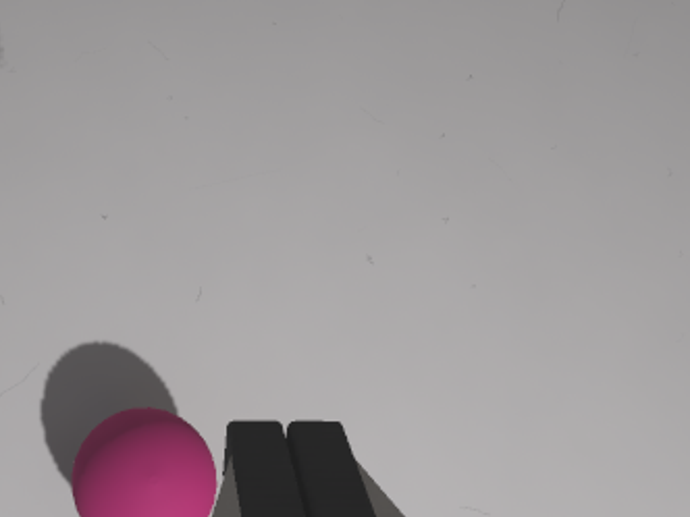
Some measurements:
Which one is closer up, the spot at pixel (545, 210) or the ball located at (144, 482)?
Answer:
ball located at (144, 482)
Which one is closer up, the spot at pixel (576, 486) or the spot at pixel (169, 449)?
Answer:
spot at pixel (169, 449)
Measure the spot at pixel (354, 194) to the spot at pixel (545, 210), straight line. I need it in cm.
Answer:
10.3
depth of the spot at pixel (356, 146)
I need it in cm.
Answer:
36.9
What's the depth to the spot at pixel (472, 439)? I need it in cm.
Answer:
34.2
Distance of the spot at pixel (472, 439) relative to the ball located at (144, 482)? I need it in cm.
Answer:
17.2
